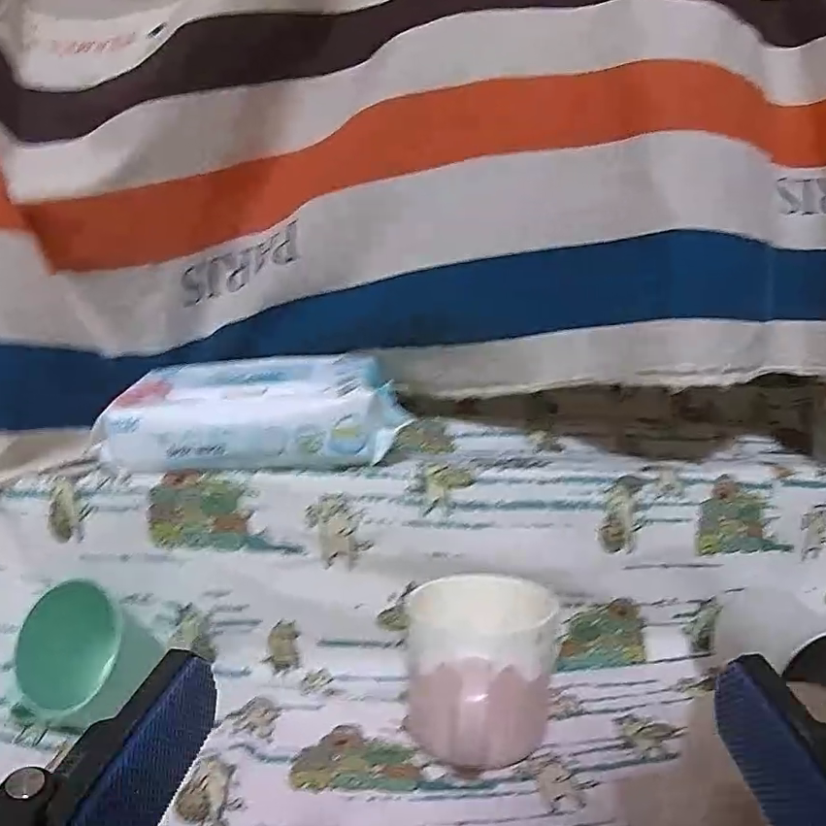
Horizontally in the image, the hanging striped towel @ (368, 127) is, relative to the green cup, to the right.
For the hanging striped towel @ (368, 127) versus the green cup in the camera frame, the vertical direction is up.
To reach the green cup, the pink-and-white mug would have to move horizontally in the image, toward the left.
